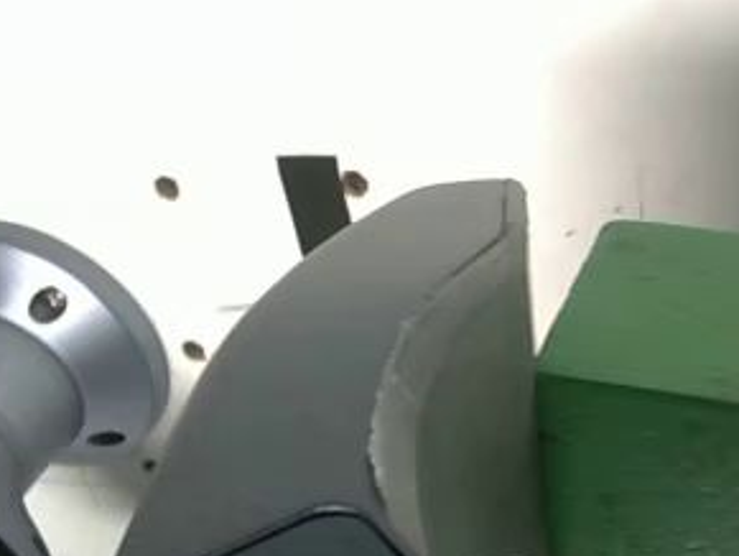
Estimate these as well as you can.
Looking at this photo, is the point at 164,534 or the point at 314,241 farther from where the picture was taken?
the point at 314,241

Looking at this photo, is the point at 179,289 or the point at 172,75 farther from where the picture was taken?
the point at 179,289

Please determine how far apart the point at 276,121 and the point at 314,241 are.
42mm

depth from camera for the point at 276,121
307mm

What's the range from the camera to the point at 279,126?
307mm

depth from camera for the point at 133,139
327mm

